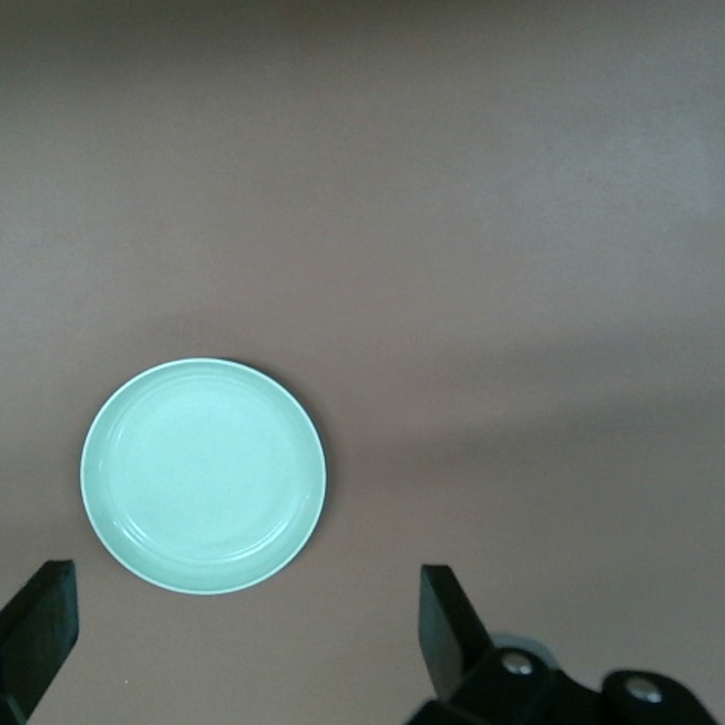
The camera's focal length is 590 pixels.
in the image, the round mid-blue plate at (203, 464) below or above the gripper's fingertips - Above.
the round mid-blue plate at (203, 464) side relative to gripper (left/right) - Left.
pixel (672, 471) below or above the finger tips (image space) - Above.
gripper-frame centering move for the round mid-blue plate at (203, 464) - 61 millimeters to the left and 62 millimeters down.
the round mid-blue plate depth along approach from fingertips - 325 millimeters.
